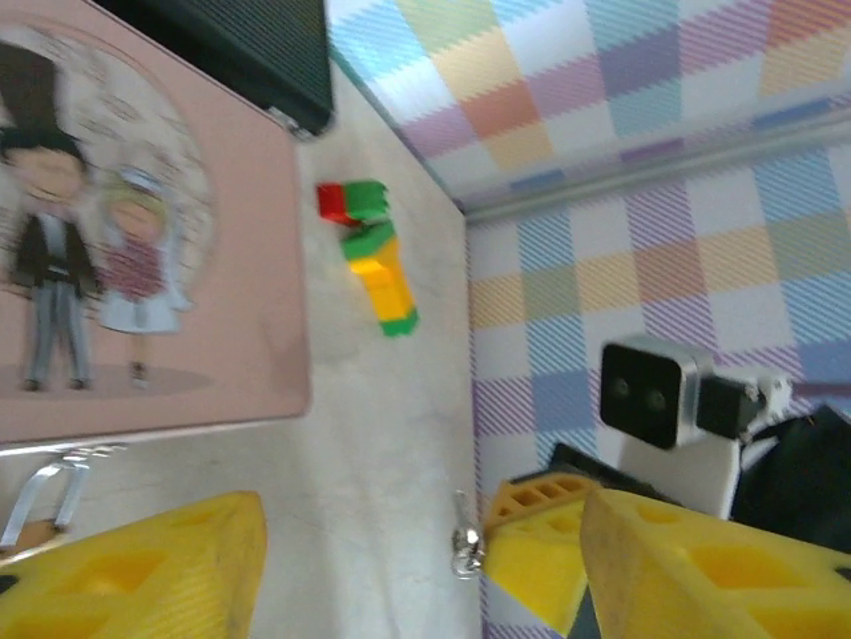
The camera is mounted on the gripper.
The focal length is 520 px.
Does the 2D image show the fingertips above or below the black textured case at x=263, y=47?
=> Below.
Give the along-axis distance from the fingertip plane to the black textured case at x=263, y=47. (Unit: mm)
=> ~315 mm.
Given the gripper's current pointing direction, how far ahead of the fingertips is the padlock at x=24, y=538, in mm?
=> ~87 mm.
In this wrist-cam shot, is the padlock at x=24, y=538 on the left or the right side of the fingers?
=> Left.
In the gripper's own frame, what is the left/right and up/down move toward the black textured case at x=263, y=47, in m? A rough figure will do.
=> 0.10 m to the left / 0.08 m up.
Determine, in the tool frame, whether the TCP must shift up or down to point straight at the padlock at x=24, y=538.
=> Down.
